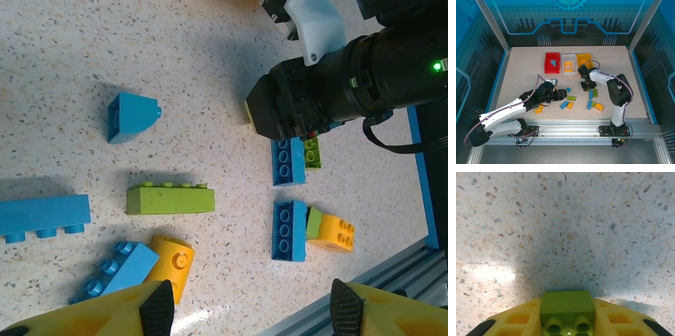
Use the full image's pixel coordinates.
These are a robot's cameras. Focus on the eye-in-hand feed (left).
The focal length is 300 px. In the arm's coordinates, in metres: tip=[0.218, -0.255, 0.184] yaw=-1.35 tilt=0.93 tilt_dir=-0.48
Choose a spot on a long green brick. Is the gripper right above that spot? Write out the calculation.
Long green brick: pixel (171, 199)
Going straight down, the gripper lands at: (111, 266)
Offset right in the picture ~ 0.039 m
Offset up in the picture ~ 0.049 m
Picture right, in the arm's axes = (cos(yaw), sin(yaw)) = (cos(-1.35), sin(-1.35)) = (0.219, -0.976)
Picture up, in the arm's axes = (-sin(yaw), cos(yaw)) = (0.976, 0.219)
Move = offset right * picture right + offset up * picture up = 0.039 * (0.219, -0.976) + 0.049 * (0.976, 0.219) = (0.056, -0.027) m
Target = tip + move = (0.218, -0.255) + (0.056, -0.027) = (0.274, -0.282) m
Distance to move = sqrt(0.056**2 + (-0.027)**2) = 0.062 m
Lined up (within 0.02 m)? 0.062 >= 0.02, so no
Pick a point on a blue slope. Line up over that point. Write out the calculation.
Blue slope: pixel (128, 117)
Going straight down, the gripper lands at: (111, 266)
Offset right in the picture ~ 0.000 m
Offset up in the picture ~ 0.106 m
Picture right, in the arm's axes = (cos(yaw), sin(yaw)) = (cos(-1.35), sin(-1.35)) = (0.219, -0.976)
Picture up, in the arm's axes = (-sin(yaw), cos(yaw)) = (0.976, 0.219)
Move = offset right * picture right + offset up * picture up = 0.000 * (0.219, -0.976) + 0.106 * (0.976, 0.219) = (0.103, 0.023) m
Target = tip + move = (0.218, -0.255) + (0.103, 0.023) = (0.321, -0.232) m
Distance to move = sqrt(0.103**2 + 0.023**2) = 0.106 m
Lined up before moving (within 0.02 m)? 0.106 >= 0.02, so no
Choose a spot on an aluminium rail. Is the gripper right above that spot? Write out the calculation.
Aluminium rail: pixel (311, 334)
Going straight down, the gripper lands at: (111, 266)
Offset right in the picture ~ 0.244 m
Offset up in the picture ~ -0.091 m
Picture right, in the arm's axes = (cos(yaw), sin(yaw)) = (cos(-1.35), sin(-1.35)) = (0.219, -0.976)
Picture up, in the arm's axes = (-sin(yaw), cos(yaw)) = (0.976, 0.219)
Move = offset right * picture right + offset up * picture up = 0.244 * (0.219, -0.976) + (-0.091) * (0.976, 0.219) = (-0.035, -0.258) m
Target = tip + move = (0.218, -0.255) + (-0.035, -0.258) = (0.183, -0.513) m
Distance to move = sqrt((-0.035)**2 + (-0.258)**2) = 0.260 m
Lined up (within 0.02 m)? 0.260 >= 0.02, so no
